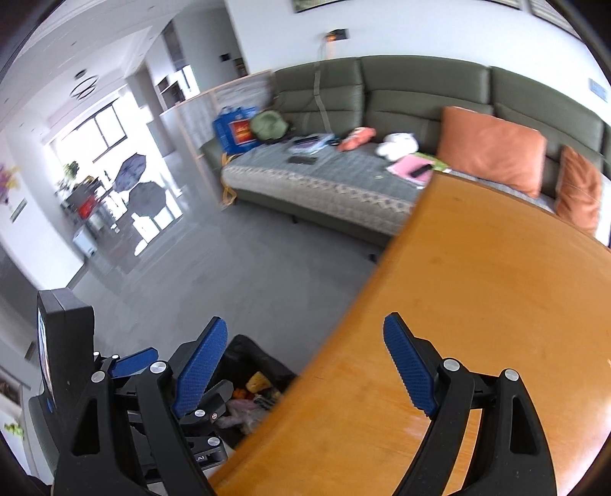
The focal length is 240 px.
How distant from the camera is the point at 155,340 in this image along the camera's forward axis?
1137 millimetres

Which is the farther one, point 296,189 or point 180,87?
point 180,87

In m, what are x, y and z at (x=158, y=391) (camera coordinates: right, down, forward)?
(-0.048, 0.044, 0.055)

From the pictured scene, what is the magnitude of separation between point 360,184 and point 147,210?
277.5 cm

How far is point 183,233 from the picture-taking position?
1.846 meters

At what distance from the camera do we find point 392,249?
1.113 feet

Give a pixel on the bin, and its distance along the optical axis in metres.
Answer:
(264, 366), 0.732 metres

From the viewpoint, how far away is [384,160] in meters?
1.029

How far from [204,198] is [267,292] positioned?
4.050 feet

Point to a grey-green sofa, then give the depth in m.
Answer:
(381,99), 1.101 m

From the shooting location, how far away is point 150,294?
4.676 ft

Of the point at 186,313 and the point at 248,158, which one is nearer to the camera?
the point at 186,313

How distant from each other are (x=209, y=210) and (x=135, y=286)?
3.134 feet

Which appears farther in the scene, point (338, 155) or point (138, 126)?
point (138, 126)

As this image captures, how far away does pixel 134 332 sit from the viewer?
1.210m

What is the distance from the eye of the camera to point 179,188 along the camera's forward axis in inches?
104.23

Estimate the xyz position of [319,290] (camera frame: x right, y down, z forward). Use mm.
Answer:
(69, 168, 1160)

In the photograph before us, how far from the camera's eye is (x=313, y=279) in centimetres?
120.9

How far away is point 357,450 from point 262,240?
4.631 ft
